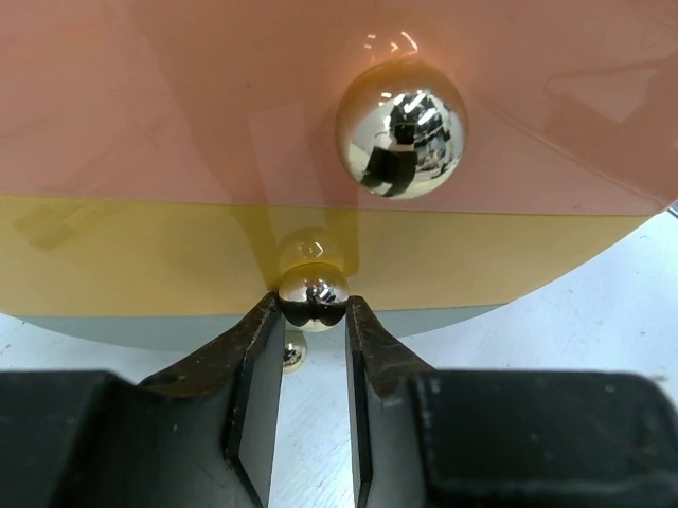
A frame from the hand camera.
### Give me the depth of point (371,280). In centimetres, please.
16.2 cm

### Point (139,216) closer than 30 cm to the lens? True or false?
true

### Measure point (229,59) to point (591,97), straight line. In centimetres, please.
9.2 cm

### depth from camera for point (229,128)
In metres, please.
0.103 m

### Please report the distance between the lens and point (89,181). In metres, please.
0.110 m

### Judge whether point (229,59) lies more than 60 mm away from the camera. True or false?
true

